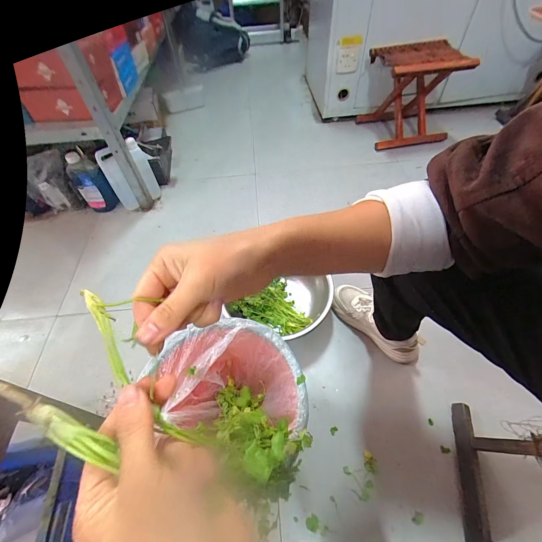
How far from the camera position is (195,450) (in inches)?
7.09

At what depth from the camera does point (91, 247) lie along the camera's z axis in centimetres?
96.8

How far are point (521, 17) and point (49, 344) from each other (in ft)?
6.578

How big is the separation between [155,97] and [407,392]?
162.5cm

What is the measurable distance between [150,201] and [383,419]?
1.025m

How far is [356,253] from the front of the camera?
9.77 inches

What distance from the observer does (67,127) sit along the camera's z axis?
838 mm

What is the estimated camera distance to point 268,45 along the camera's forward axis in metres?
1.988

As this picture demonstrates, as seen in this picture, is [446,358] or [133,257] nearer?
[446,358]

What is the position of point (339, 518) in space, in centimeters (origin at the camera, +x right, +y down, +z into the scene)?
(12.8, 46.3, 52.7)

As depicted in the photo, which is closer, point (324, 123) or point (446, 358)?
point (446, 358)

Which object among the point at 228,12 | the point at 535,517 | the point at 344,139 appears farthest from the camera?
the point at 228,12

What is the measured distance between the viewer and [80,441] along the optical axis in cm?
15.4

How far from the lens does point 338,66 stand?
48.50 inches

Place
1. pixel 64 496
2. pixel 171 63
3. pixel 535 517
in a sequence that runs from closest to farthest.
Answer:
pixel 64 496, pixel 535 517, pixel 171 63

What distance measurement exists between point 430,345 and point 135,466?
0.704m

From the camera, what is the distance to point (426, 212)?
0.251m

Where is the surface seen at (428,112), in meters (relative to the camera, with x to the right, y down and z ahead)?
(0.733, -0.741, 1.317)

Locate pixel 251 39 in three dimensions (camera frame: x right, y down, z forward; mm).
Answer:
(-139, -1657, 2016)

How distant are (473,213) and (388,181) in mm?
1064

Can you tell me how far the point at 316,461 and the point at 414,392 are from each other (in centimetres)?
26.9

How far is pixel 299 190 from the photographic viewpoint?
1.149 m

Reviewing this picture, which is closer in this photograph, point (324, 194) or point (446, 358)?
point (446, 358)
